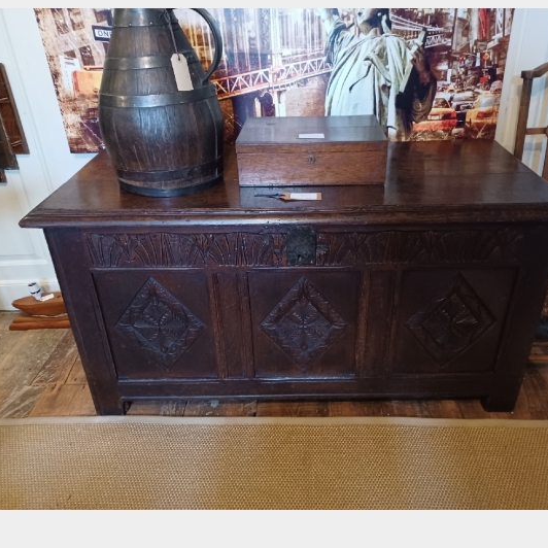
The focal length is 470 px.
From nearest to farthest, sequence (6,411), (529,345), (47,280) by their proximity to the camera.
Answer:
(529,345) → (6,411) → (47,280)

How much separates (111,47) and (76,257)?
0.62m

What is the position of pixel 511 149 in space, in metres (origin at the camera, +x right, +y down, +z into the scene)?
(0.99, -0.52, 1.91)

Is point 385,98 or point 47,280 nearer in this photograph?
point 385,98

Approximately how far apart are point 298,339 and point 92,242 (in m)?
0.71

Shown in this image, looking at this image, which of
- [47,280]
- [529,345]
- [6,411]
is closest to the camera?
[529,345]

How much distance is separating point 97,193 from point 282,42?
841mm

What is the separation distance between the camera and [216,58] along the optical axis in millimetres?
1358

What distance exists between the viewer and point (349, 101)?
1.76m

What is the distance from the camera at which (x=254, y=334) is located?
1576mm

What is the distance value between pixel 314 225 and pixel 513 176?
0.69 meters

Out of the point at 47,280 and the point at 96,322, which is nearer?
the point at 96,322

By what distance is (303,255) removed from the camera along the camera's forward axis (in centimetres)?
140

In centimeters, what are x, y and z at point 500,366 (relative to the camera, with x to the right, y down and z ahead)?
(78, 32, 159)

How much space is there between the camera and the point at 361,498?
4.76 feet

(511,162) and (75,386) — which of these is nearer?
(511,162)

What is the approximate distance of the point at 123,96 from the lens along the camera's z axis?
133 centimetres

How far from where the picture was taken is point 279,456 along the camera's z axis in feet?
5.20

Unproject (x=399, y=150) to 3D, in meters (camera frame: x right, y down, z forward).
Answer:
(0.47, -0.46, 1.73)

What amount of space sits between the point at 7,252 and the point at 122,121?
125cm

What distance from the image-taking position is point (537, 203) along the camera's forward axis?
4.25 feet

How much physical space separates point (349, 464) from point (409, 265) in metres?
0.68

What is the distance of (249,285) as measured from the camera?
148 cm
